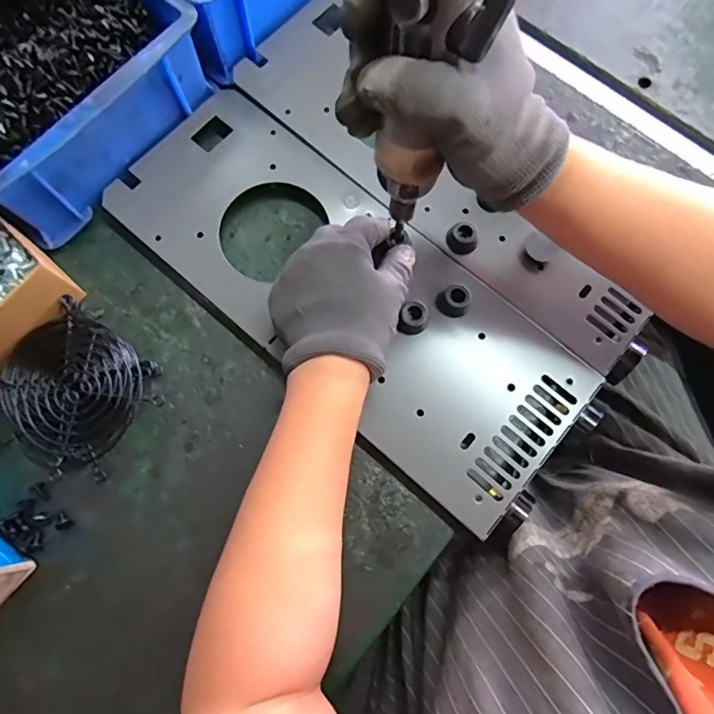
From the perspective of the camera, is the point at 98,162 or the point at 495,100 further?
the point at 98,162

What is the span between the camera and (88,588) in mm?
334

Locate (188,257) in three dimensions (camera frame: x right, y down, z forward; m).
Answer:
(-0.130, -0.077, 0.376)

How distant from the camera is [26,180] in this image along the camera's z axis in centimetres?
33.4

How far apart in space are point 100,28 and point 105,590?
398 millimetres

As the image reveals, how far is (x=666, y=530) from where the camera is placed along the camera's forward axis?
287mm

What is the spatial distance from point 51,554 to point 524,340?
0.371 m

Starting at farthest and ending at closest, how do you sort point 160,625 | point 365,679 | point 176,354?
point 365,679 → point 176,354 → point 160,625

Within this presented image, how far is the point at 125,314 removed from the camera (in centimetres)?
38.1

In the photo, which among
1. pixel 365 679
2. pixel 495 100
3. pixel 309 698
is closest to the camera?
pixel 495 100

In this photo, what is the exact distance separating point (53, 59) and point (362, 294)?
27.7 cm

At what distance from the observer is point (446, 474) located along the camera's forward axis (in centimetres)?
33.9

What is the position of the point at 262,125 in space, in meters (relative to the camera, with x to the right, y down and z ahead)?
(-0.079, -0.193, 0.406)

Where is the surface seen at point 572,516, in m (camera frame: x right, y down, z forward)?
(0.169, 0.125, 0.375)

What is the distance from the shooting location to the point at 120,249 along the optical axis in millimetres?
396

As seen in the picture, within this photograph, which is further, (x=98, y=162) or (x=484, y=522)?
(x=98, y=162)

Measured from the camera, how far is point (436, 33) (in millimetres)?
198

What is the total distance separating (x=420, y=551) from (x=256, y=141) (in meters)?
0.347

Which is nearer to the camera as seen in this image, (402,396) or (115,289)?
(402,396)

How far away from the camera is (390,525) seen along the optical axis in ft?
1.126

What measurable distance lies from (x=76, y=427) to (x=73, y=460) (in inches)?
0.92

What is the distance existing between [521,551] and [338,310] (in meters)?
0.204

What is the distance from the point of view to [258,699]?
0.239m
